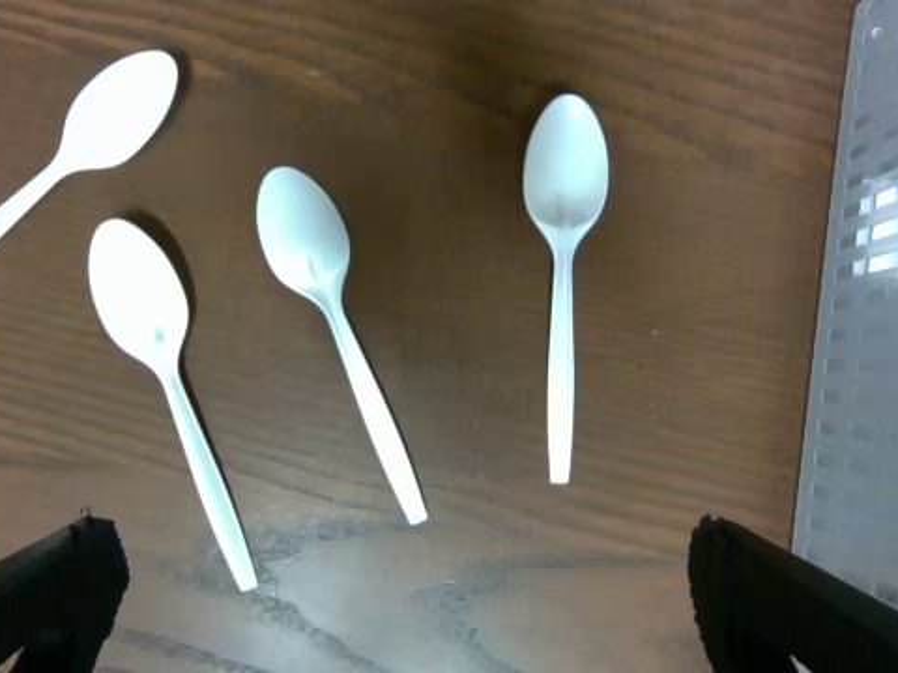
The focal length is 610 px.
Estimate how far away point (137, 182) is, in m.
0.273
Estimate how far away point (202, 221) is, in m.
0.273
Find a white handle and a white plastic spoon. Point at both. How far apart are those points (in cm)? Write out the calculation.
White handle: pixel (204, 470), depth ≈ 26.5 cm
White plastic spoon: pixel (567, 161), depth ≈ 26.4 cm
Gap across the image ≈ 20.8 cm
Depth gap = 26.5 − 26.4 = 0.1 cm
Straight-line distance = √(gap across the image² + depth gap²) = √(20.8² + 0.1²) = 20.8 cm
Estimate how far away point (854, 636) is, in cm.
6.2
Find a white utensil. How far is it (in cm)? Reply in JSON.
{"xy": [122, 103], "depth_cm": 26.4}
